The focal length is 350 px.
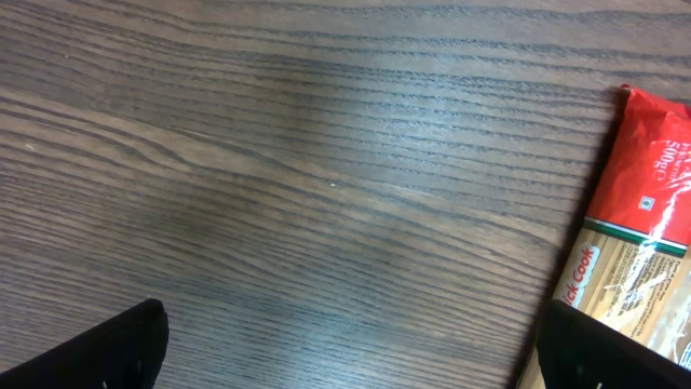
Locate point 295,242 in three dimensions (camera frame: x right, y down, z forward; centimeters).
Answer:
(-2.6, 2.4, 17.9)

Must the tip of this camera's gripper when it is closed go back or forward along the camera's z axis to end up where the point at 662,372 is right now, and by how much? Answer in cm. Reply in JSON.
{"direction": "back", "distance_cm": 3.6}

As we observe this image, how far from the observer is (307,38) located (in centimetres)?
16.5

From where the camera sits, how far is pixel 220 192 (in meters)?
0.174

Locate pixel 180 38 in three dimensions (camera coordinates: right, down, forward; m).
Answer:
(-0.078, -0.074, 0.163)

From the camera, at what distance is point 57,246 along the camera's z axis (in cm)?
17.5

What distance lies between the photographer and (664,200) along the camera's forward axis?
153mm

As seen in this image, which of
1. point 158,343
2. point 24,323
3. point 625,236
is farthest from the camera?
point 24,323

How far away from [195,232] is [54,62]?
0.102 metres

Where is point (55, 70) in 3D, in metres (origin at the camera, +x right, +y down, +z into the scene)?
(-0.137, -0.059, 0.163)

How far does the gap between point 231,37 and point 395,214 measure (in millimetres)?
116

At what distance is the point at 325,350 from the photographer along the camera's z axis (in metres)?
0.188

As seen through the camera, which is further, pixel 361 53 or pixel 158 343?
pixel 361 53

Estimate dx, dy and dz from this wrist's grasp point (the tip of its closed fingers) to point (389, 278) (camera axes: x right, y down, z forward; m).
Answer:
(0.023, 0.009, 0.088)

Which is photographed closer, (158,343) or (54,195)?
(158,343)

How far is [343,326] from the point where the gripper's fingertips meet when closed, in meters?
0.098

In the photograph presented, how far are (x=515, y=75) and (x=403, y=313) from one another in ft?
0.438

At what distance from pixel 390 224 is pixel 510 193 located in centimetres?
6.3

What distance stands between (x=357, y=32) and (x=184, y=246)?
136mm

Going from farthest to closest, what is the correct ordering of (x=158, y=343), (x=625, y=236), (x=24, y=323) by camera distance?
(x=24, y=323)
(x=625, y=236)
(x=158, y=343)

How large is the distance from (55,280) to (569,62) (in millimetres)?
280

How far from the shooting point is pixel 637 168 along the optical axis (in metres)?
0.157

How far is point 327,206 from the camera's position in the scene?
0.579 feet

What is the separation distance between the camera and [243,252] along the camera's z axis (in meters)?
0.178

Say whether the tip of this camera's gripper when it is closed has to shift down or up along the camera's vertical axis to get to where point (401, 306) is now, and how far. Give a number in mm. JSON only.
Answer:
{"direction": "down", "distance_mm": 25}

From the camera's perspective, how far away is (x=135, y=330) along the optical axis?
3.13 inches
